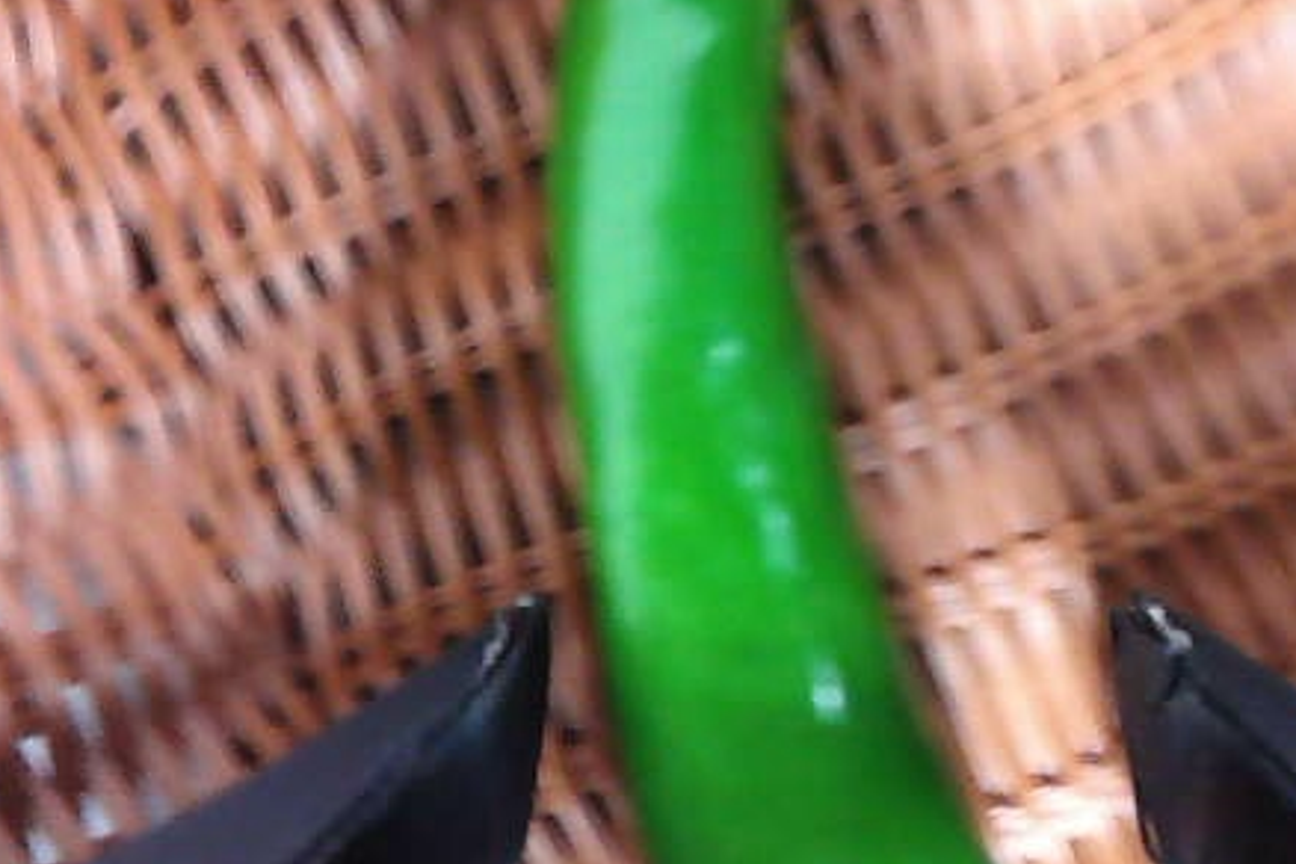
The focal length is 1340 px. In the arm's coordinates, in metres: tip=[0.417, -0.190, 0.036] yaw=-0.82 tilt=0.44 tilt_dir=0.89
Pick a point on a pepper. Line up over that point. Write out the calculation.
Pepper: at (729, 519)
Where the gripper would land: (835, 643)
Error right in the image ~ -0.008 m
Error up in the image ~ 0.012 m
Image right, in the arm's axes = (cos(yaw), sin(yaw)) = (cos(-0.82), sin(-0.82)) = (0.682, -0.731)
Image up, in the arm's axes = (-sin(yaw), cos(yaw)) = (0.731, 0.682)
Move = error right * image right + error up * image up = -0.008 * (0.682, -0.731) + 0.012 * (0.731, 0.682) = (0.003, 0.014) m
Goal = tip + move = (0.417, -0.190) + (0.003, 0.014) = (0.420, -0.176) m
Distance to move = sqrt(0.003**2 + 0.014**2) = 0.014 m
Lined up before the move (within 0.02 m)? 0.014 < 0.02, so yes
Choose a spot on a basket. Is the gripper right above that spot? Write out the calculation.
Basket: at (1285, 250)
Where the gripper would land: (835, 643)
Error right in the image ~ 0.047 m
Error up in the image ~ 0.040 m
Image right, in the arm's axes = (cos(yaw), sin(yaw)) = (cos(-0.82), sin(-0.82)) = (0.682, -0.731)
Image up, in the arm's axes = (-sin(yaw), cos(yaw)) = (0.731, 0.682)
Move = error right * image right + error up * image up = 0.047 * (0.682, -0.731) + 0.040 * (0.731, 0.682) = (0.061, -0.007) m
Goal = tip + move = (0.417, -0.190) + (0.061, -0.007) = (0.478, -0.197) m
Distance to move = sqrt(0.061**2 + (-0.007)**2) = 0.061 m
Lined up (within 0.02 m)? 0.061 >= 0.02, so no
